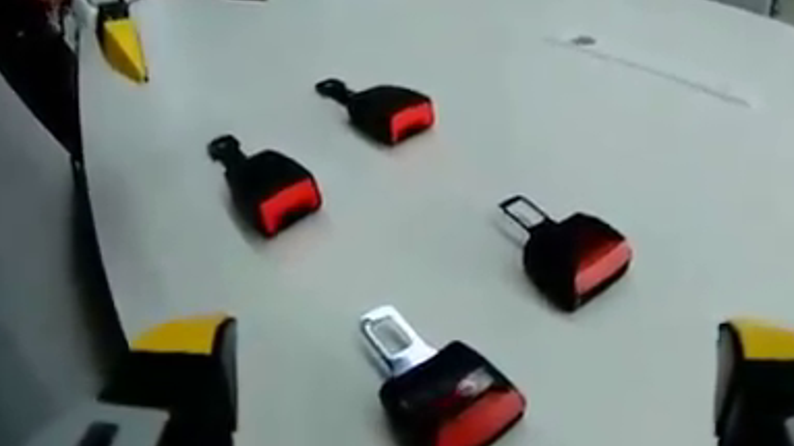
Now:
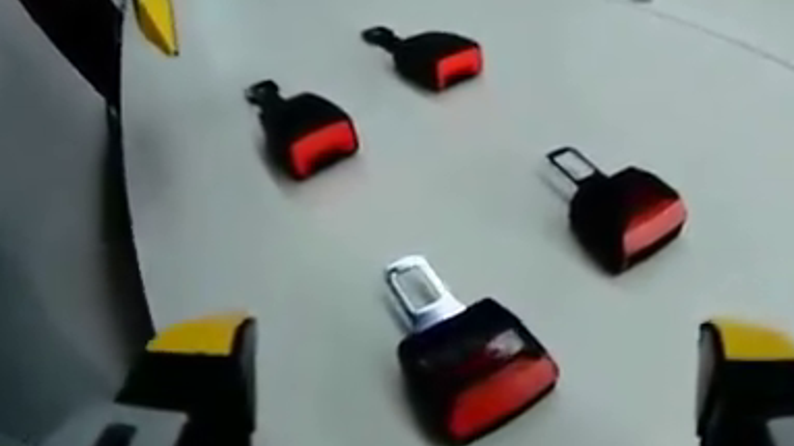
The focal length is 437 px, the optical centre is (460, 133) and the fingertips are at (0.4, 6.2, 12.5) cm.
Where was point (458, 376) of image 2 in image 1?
[435, 413]
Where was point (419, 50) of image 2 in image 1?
[373, 104]
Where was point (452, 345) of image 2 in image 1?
[428, 385]
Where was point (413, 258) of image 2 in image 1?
[384, 308]
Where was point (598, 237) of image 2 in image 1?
[550, 279]
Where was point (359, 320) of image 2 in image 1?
[338, 368]
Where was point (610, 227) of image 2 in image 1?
[562, 269]
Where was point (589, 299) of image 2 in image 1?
[547, 336]
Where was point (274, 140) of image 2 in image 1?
[240, 197]
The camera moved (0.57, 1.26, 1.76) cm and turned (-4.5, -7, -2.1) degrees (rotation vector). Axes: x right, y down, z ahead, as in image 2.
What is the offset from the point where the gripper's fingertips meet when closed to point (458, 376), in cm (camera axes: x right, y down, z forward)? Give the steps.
In image 1: (435, 413)
Lens distortion: too large to triangulate
Estimated depth ≈ 13.3 cm
Right of the camera ≈ -0.1 cm
Down from the camera ≈ 8.3 cm
Offset = (right, down, depth) − fingertips = (-0.1, 8.3, 13.3) − (0.4, 6.2, 12.5) = (-0.5, 2.1, 0.8) cm
Would the fingertips close on that exact spot? no
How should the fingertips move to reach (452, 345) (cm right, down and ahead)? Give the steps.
In image 1: (428, 385)
Lens distortion: too large to triangulate
Estimated depth ≈ 14.3 cm
Right of the camera ≈ -0.3 cm
Down from the camera ≈ 7.6 cm
Offset = (right, down, depth) − fingertips = (-0.3, 7.6, 14.3) − (0.4, 6.2, 12.5) = (-0.7, 1.4, 1.8) cm
Would the fingertips close on that exact spot? no
